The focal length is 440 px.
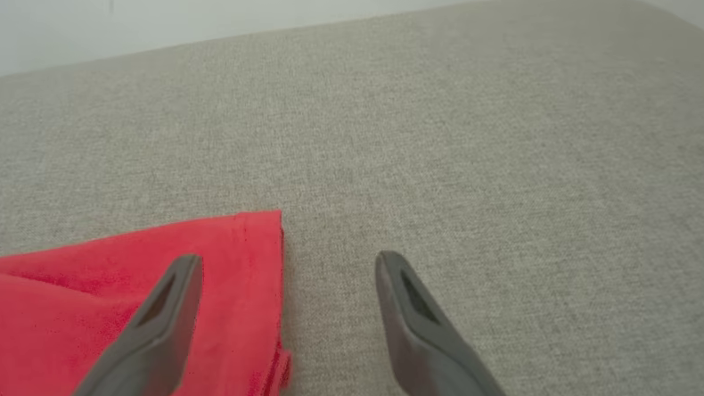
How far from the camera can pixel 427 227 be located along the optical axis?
0.571 ft

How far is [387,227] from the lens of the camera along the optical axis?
174 mm

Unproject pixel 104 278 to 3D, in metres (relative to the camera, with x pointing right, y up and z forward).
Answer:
(-0.093, -0.030, 0.152)

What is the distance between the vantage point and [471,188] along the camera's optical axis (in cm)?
19.0

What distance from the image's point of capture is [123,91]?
0.277m

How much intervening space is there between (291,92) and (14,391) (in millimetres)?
198

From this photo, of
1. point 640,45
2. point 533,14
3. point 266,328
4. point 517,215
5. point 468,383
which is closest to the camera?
point 468,383

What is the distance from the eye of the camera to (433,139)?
21.6 centimetres

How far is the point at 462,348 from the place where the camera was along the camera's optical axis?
8.0 centimetres

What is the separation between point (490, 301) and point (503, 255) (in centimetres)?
2.2

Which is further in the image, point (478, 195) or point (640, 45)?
point (640, 45)

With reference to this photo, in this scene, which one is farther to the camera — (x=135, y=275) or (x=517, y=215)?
(x=517, y=215)

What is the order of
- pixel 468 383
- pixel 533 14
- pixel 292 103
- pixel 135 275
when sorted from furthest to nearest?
pixel 533 14, pixel 292 103, pixel 135 275, pixel 468 383

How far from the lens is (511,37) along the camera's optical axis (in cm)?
31.1

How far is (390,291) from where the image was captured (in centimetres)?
9.6

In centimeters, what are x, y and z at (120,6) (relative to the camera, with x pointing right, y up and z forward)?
(-25.1, 20.8, 47.1)

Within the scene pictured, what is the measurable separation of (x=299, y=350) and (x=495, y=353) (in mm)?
62

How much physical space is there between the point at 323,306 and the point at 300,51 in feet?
0.695

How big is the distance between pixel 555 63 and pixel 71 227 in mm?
274

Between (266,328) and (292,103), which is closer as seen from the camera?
(266,328)

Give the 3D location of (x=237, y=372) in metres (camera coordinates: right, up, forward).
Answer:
(-0.034, -0.051, 0.121)

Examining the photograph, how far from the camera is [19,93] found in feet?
0.969

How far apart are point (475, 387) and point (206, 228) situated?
12.1cm
